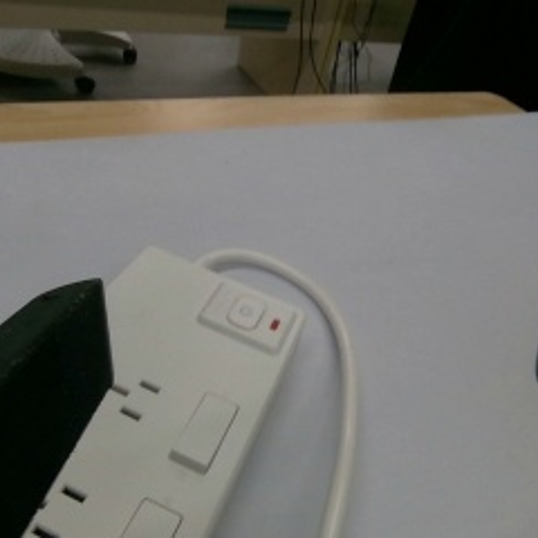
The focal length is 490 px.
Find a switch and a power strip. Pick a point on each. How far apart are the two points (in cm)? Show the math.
Switch: pixel (205, 431), depth ≈ 17.1 cm
Power strip: pixel (205, 335), depth ≈ 20.4 cm
Offset across the image ≈ 3.0 cm
Depth offset = 20.4 − 17.1 = 3.3 cm
Total distance = √(offset across the image² + depth offset²) = √(3.0² + 3.3²) = 4.5 cm
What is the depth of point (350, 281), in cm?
28.6
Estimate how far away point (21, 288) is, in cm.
23.3
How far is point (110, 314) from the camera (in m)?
0.202
